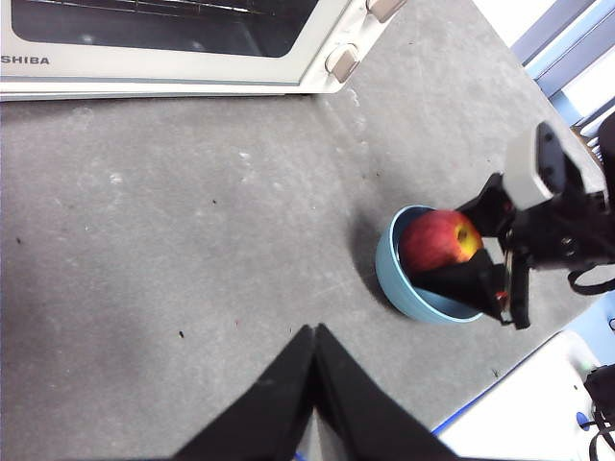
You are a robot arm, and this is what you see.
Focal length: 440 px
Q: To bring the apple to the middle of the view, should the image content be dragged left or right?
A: left
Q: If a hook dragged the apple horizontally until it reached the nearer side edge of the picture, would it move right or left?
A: right
